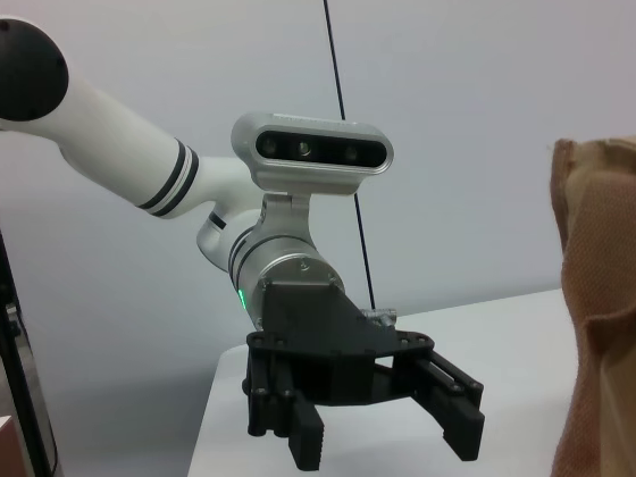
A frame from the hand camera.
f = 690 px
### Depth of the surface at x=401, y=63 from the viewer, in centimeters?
80 cm

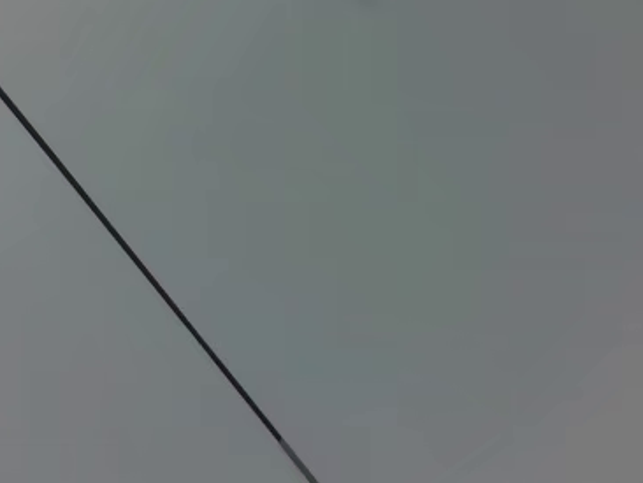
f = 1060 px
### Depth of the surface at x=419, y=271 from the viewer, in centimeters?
74 cm

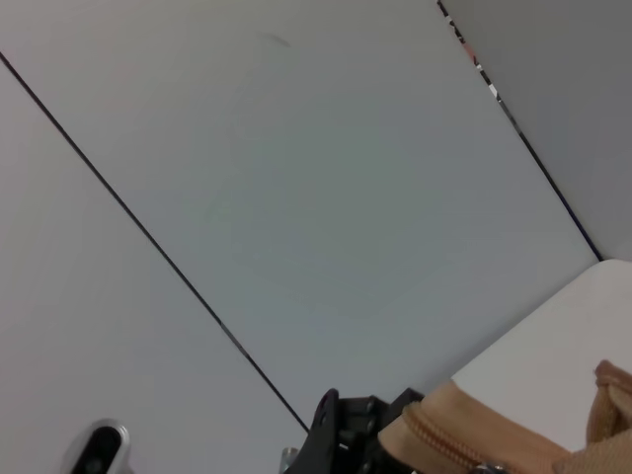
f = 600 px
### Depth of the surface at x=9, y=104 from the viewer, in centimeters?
61 cm

